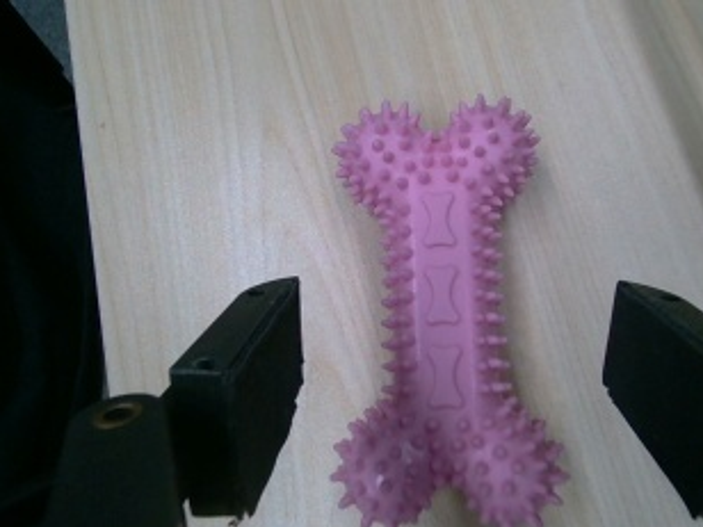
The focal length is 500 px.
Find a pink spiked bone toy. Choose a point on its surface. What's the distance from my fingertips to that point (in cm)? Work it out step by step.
Where the fingertips would meet: at (444, 302), depth ≈ 11.2 cm
Pink spiked bone toy: at (450, 434), depth ≈ 12.1 cm
Ahead = object depth - fingertip depth = 12.1 - 11.2 = 0.9 cm
Right of the fingertips ≈ 0.2 cm
Down from the fingertips ≈ 3.3 cm
Distance = √(ahead² + right² + down²) = √(0.9² + 0.2² + 3.3²) = 3.4 cm
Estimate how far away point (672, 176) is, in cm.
15.8
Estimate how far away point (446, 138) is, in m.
0.140
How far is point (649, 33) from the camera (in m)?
0.170
